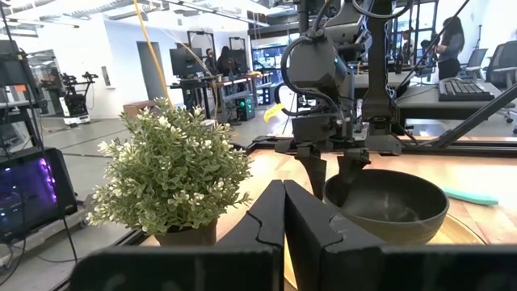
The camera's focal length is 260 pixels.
In gripper terms, how much left/right and up/down until the tool tip points at the bowl near column 393, row 203? Roughly is fine.
18 cm right and 14 cm down, roughly.
